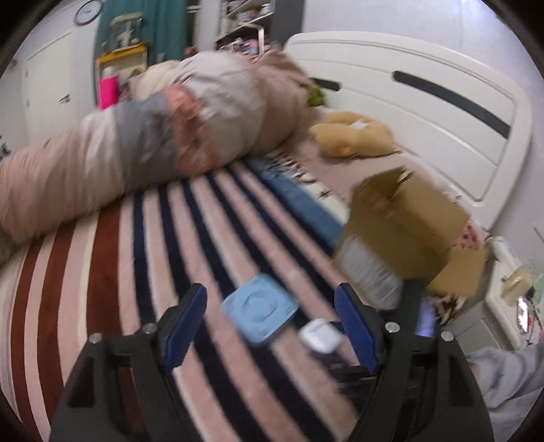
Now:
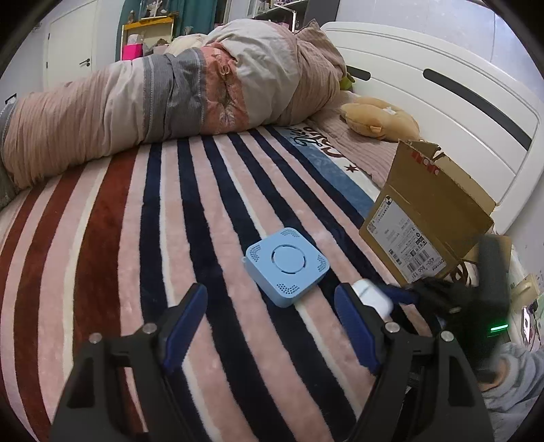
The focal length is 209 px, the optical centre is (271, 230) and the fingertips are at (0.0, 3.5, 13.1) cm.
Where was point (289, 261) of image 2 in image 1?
[262, 306]
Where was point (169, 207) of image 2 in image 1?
[157, 262]
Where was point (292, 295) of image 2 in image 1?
[266, 336]
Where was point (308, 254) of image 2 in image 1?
[279, 297]
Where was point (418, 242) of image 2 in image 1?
[382, 275]
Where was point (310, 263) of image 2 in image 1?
[280, 305]
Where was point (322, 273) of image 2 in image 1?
[292, 313]
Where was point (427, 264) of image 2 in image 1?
[393, 293]
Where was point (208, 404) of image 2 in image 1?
[206, 425]
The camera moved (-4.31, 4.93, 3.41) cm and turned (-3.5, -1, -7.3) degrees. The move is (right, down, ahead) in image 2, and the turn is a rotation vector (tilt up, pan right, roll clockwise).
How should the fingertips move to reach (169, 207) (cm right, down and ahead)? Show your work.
Same point in image 1: (157, 262)
Lens distortion: too large to triangulate
Estimated depth ≈ 30.6 cm
Right of the camera ≈ -16.3 cm
Down from the camera ≈ -3.6 cm
From the fingertips = (right, down, depth) - fingertips = (-16.3, -3.6, 30.6) - (0.0, 3.5, 13.1) = (-16.3, -7.1, 17.5) cm
Is that point where the fingertips would close? no
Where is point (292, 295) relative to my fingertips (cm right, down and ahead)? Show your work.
Same point in image 1: (266, 336)
Lens distortion: too large to triangulate
Estimated depth ≈ 20.9 cm
Right of the camera ≈ 2.2 cm
Down from the camera ≈ 6.9 cm
From the fingertips = (right, down, depth) - fingertips = (2.2, 6.9, 20.9) - (0.0, 3.5, 13.1) = (2.2, 3.4, 7.8) cm
Is that point where the fingertips would close? no
